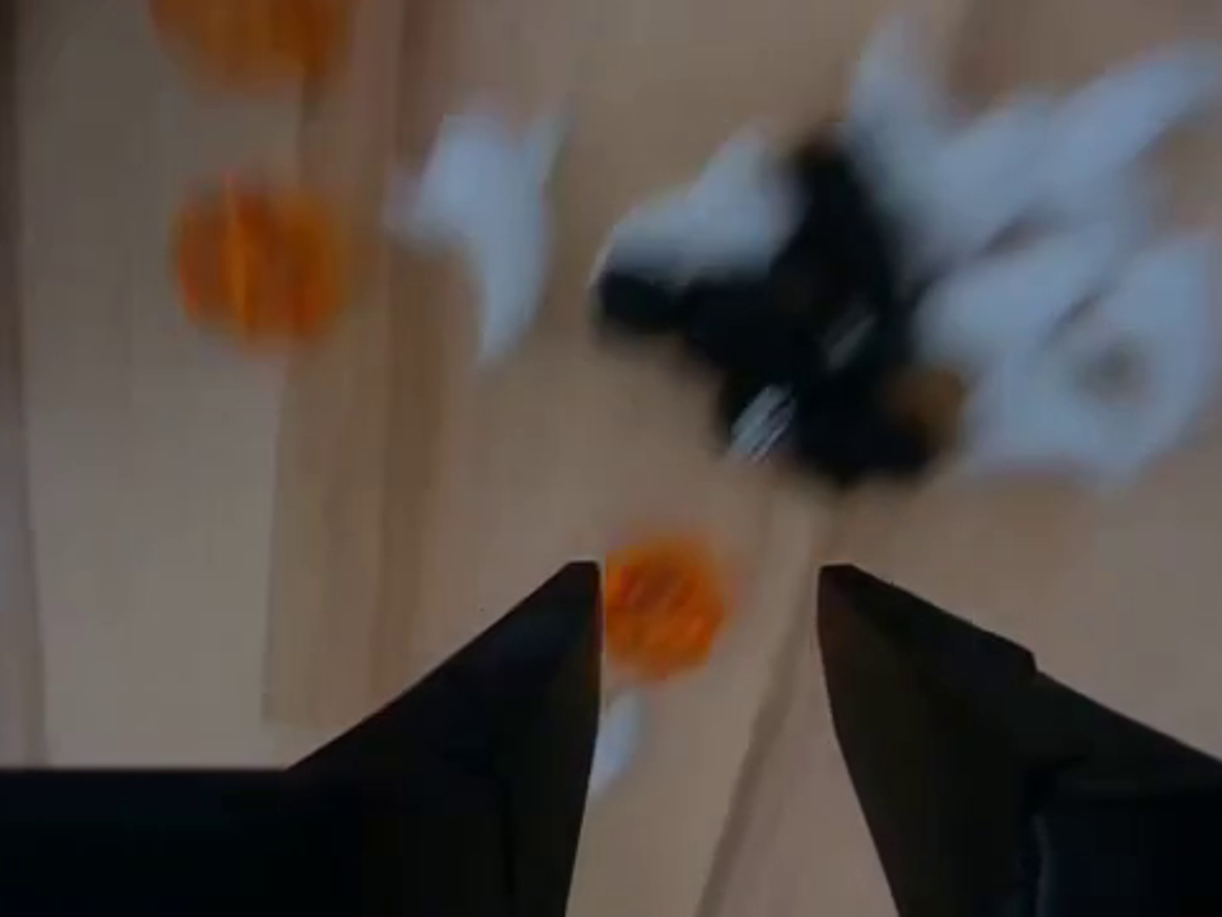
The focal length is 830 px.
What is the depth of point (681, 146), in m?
0.122
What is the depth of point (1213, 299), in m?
0.126
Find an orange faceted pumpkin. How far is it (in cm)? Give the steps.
Position in the image: (660, 584)
Edge pixels: (665, 538), (665, 676)
Span in pixels = 676 - 538 = 138 px
True span ~ 2.4 cm
Distance from the camera = focal length * true span / span in pixels = 830 * 2.4 / 138 = 14.4 cm
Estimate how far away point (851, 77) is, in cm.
11.9
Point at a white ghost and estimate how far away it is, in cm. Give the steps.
Position in the image: (474, 207)
Edge pixels: (389, 226), (549, 243)
Span in pixels = sqrt((549 - 389)**2 + (243 - 226)**2) = 161 px
True span ~ 2.5 cm
Distance from the camera = focal length * true span / span in pixels = 830 * 2.5 / 161 = 12.9 cm
